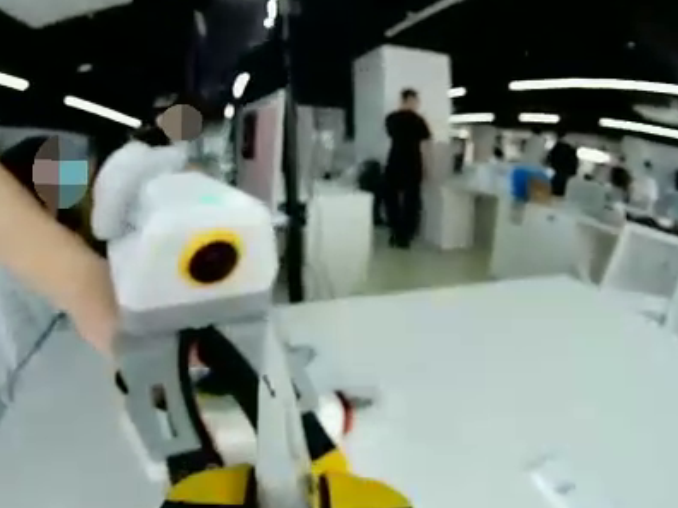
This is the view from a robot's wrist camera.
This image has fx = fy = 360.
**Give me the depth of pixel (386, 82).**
4.29 meters.

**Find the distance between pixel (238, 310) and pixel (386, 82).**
That's roughly 4.73 meters.

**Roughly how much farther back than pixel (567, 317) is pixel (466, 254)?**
Something like 3.18 meters.

